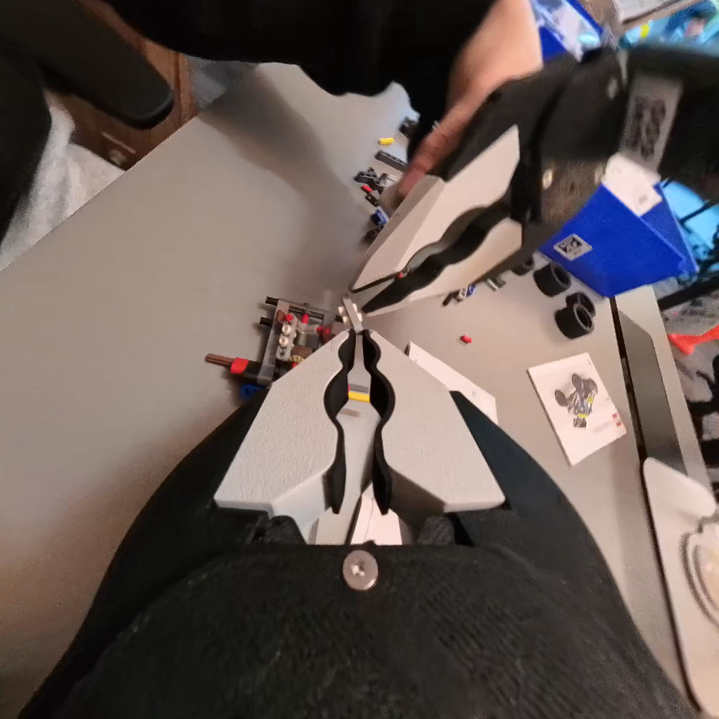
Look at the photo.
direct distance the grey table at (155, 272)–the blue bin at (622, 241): 524 mm
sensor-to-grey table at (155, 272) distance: 187 mm
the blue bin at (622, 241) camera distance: 395 mm
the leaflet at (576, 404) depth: 343 mm
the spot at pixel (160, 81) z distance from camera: 285 mm
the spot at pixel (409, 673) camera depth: 40 mm
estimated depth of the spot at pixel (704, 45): 123 mm
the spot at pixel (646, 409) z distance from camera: 423 mm
